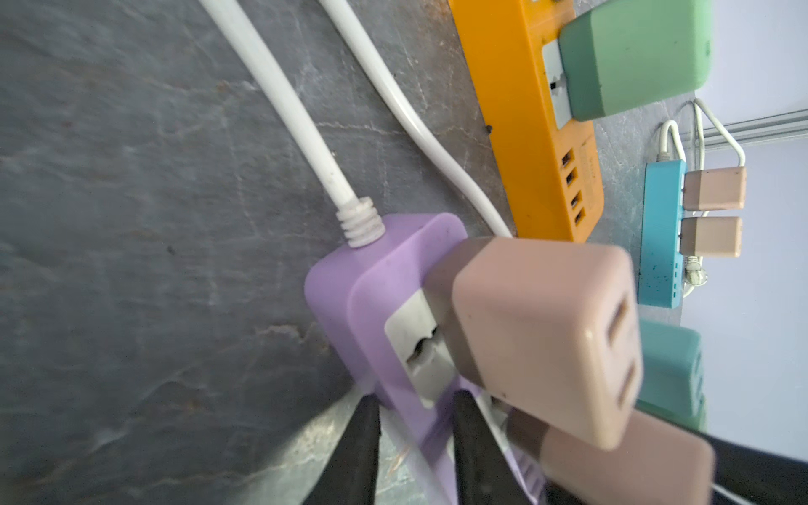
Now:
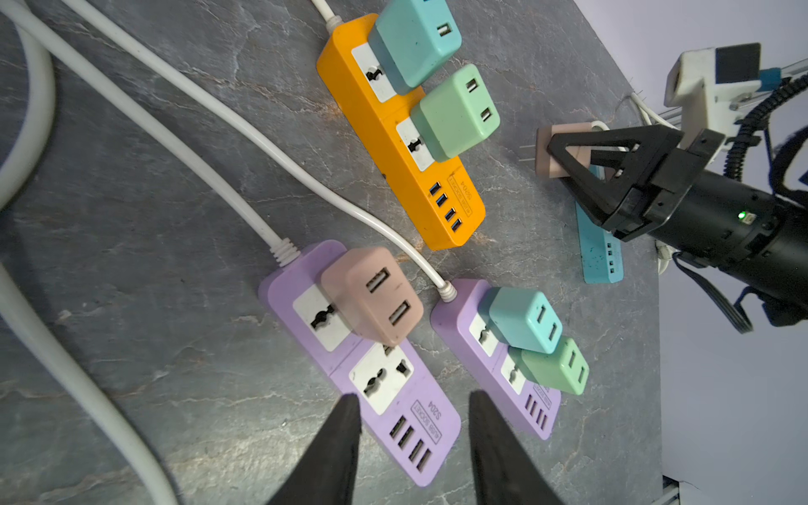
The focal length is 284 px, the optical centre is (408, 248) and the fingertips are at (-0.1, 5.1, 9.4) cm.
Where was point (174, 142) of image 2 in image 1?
out of view
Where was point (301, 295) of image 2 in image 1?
[400, 307]
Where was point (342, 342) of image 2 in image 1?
[443, 393]
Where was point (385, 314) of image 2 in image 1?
[614, 387]
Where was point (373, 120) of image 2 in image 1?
[515, 28]
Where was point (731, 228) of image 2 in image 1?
out of view
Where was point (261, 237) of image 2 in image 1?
[326, 190]
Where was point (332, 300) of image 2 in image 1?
[453, 322]
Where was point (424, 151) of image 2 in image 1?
[563, 99]
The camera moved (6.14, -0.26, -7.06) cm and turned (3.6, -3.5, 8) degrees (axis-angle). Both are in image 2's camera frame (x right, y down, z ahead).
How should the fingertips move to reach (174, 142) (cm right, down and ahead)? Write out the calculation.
Same point in image 1: out of view, so can't triangulate
Depth by eye ≈ 13.8 cm
Right of the camera ≈ -11.4 cm
Down from the camera ≈ -4.8 cm
Offset = (right, down, depth) - fingertips = (-11.4, -4.8, 13.8) - (-0.1, 5.1, 9.4) = (-11.3, -9.9, 4.4) cm
Is that point where the fingertips would close? no
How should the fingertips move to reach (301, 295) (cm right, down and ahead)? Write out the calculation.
Same point in image 1: (400, 307)
Lens distortion: small
Corrected for the turn = (400, 307) rotated by (-3.6, 3.5, -8) degrees = (427, 325)
Disparity in x = 427 - 301 = 126 px
Pixels from centre = 427 - 408 = 19 px
Depth = (focal length · move right - pixels from centre · move ahead) / disparity = (284 · 6.14 - 19 · (-7.06)) / 126 = (1743.76 - (-134.14)) / 126 = 1877.9 / 126 = 14.9 cm
Right of the camera ≈ -5.6 cm
Down from the camera ≈ 2.3 cm
Offset = (right, down, depth) - fingertips = (-5.6, 2.3, 14.9) - (-0.1, 5.1, 9.4) = (-5.5, -2.8, 5.5) cm
Is that point where the fingertips would close? no
